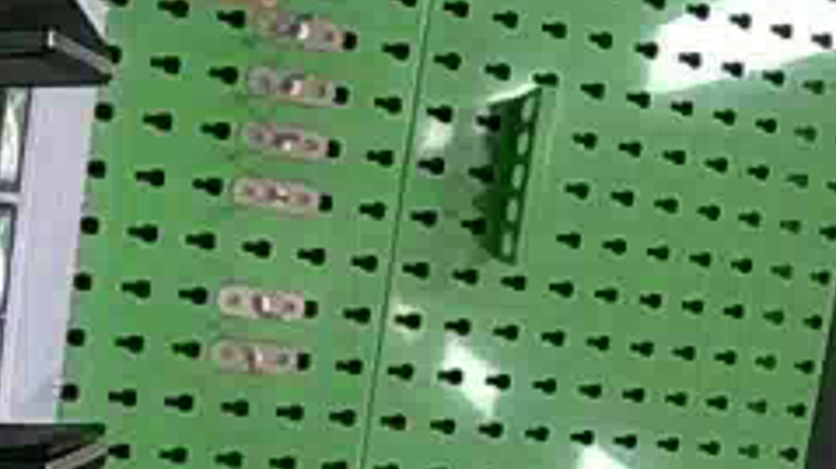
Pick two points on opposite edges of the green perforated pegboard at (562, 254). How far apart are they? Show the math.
True size ~ 79.2 cm
Edges: (93, 204), (834, 284)
Apparent size = sqrt((834 - 93)**2 + (284 - 204)**2) = 745 px
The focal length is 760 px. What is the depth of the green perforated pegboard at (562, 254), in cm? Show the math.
Distance from the camera = focal length * true size / apparent size = 760 * 79.2 / 745 = 80.8 cm
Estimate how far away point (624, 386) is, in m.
0.814
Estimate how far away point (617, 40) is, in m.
0.783
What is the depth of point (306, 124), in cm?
72.1
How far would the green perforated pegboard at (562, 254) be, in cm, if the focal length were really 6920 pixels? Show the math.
Distance from the camera = focal length * true size / apparent size = 6920 * 79.2 / 745 = 735.7 cm
